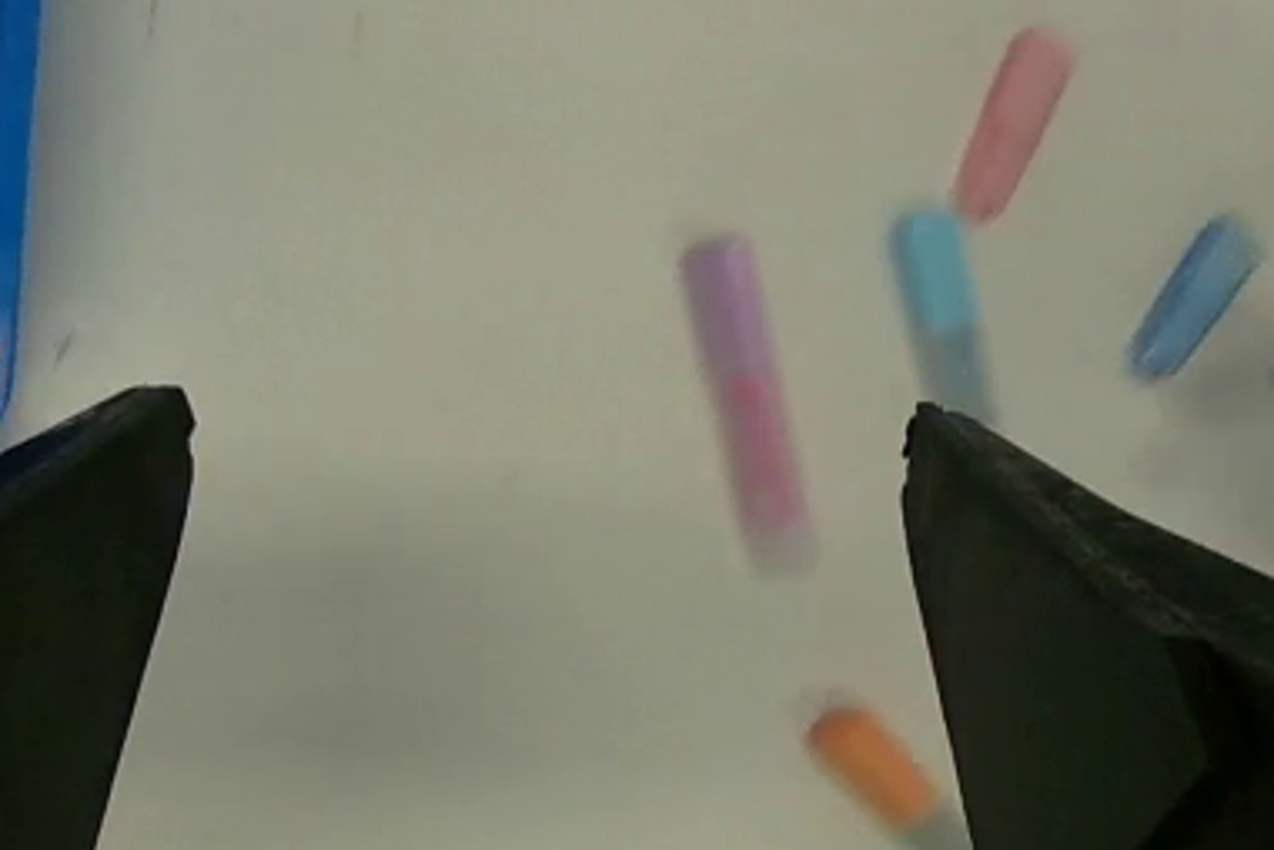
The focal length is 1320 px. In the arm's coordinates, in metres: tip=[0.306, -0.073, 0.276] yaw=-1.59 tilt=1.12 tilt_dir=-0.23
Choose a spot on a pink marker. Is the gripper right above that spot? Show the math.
Pink marker: pixel (1034, 75)
Spot straight below the gripper: (214, 488)
Gap right in the picture ≈ 0.306 m
Gap up in the picture ≈ 0.169 m
Picture right, in the arm's axes = (cos(yaw), sin(yaw)) = (cos(-1.59), sin(-1.59)) = (-0.019, -1.000)
Picture up, in the arm's axes = (-sin(yaw), cos(yaw)) = (1.000, -0.019)
Move = gap right × picture right + gap up × picture up = 0.306 × (-0.019, -1.000) + 0.169 × (1.000, -0.019) = (0.163, -0.309) m
Goal = tip + move = (0.306, -0.073) + (0.163, -0.309) = (0.469, -0.382) m
Length of the move = √(0.163² + (-0.309)²) = 0.349 m
Lined up (within 0.02 m)? 0.349 ≥ 0.02, so no
